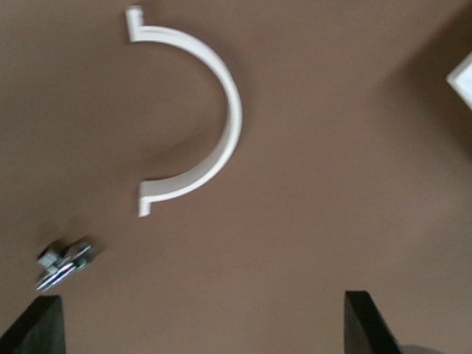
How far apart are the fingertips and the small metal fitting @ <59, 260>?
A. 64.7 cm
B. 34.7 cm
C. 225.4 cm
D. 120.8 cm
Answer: B
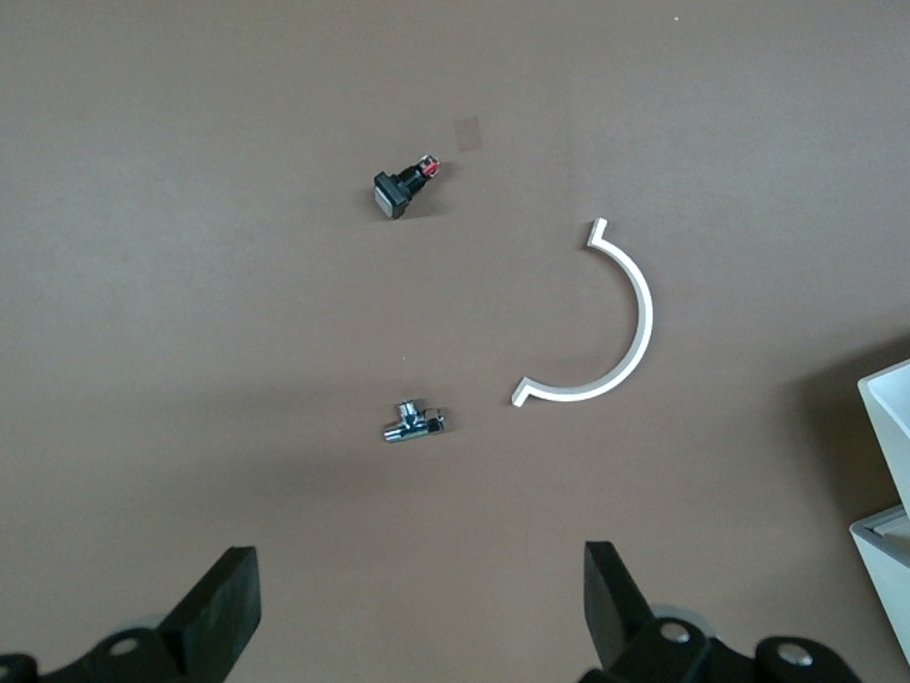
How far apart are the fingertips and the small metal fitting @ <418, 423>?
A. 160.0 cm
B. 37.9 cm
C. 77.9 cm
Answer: B
